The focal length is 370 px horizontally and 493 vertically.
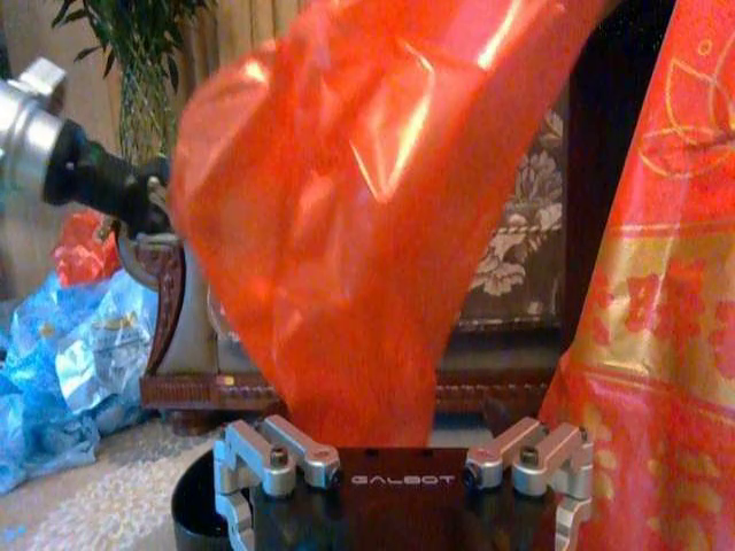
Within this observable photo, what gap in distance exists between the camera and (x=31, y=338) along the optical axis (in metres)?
1.205

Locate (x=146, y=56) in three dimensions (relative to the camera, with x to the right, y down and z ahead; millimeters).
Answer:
(-1222, -921, 2008)

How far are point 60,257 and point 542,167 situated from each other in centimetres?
187.0

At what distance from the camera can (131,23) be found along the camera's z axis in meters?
1.906

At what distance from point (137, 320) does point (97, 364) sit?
0.157 meters

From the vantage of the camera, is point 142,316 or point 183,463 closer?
point 183,463

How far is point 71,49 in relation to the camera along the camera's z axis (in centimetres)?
208.7

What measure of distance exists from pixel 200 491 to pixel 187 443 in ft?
2.309

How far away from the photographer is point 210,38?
2.445m

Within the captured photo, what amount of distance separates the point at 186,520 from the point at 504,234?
75.3cm

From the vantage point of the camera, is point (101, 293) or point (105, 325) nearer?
point (105, 325)

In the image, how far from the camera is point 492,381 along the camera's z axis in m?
0.989

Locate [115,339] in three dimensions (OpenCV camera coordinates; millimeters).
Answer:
(-818, 134, 1184)

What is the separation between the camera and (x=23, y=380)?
1.126 m

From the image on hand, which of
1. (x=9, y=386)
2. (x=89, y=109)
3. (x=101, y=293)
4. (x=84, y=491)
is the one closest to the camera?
(x=84, y=491)

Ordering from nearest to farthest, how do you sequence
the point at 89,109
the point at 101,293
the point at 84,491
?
the point at 84,491 → the point at 101,293 → the point at 89,109

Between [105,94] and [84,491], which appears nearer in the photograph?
[84,491]

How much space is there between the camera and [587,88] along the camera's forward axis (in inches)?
21.01

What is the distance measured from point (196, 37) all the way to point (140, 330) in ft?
6.080

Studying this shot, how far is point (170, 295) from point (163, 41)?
1491 millimetres

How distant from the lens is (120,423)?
1238 millimetres

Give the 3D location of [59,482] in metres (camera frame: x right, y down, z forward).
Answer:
(-0.865, 0.414, 1.027)

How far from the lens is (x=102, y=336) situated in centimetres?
116.4
